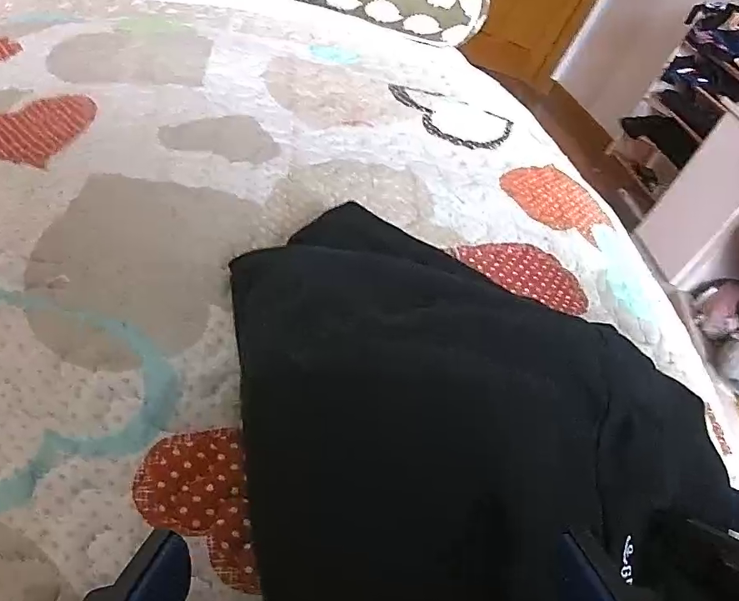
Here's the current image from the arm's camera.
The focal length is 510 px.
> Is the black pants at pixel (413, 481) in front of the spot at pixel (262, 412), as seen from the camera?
yep
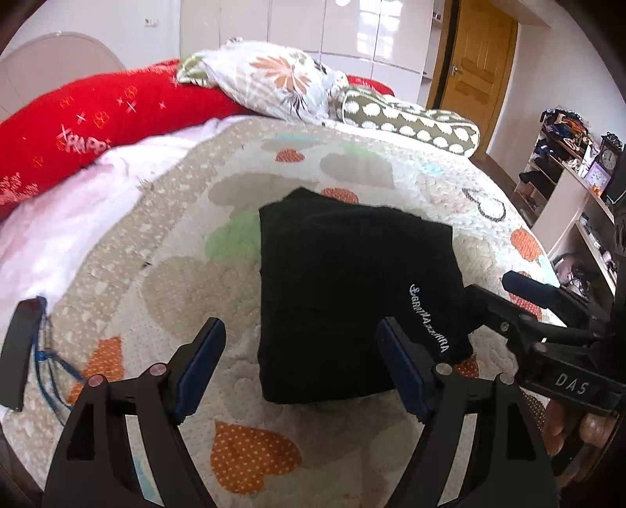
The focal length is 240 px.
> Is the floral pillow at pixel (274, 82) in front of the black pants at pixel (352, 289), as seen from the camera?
nope
